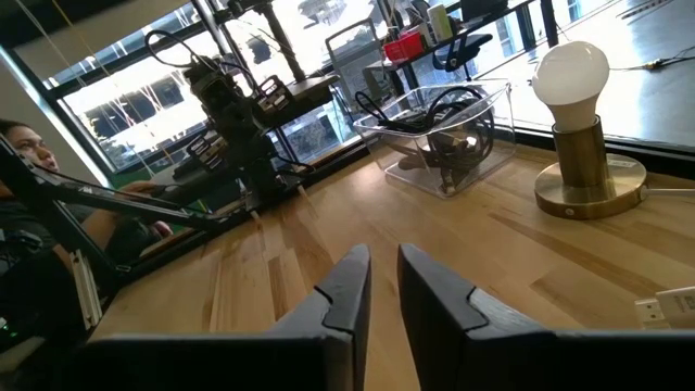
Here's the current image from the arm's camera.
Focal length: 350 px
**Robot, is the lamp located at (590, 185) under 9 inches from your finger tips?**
No.

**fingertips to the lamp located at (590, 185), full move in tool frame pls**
Right 8.6 inches, down 2.1 inches, forward 8.9 inches.

